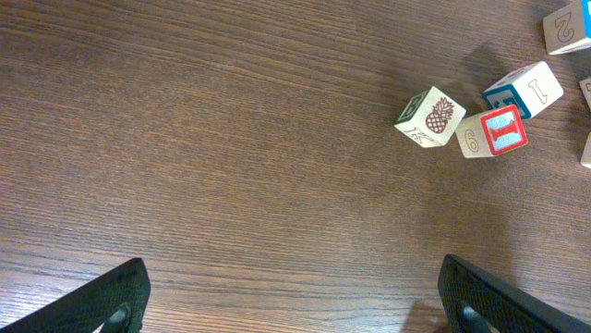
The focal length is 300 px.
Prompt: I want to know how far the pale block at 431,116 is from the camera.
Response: 0.206m

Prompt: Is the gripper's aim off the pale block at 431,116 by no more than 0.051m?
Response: no

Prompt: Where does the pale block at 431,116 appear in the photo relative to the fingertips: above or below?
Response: above

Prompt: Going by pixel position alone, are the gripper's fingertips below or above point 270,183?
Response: below

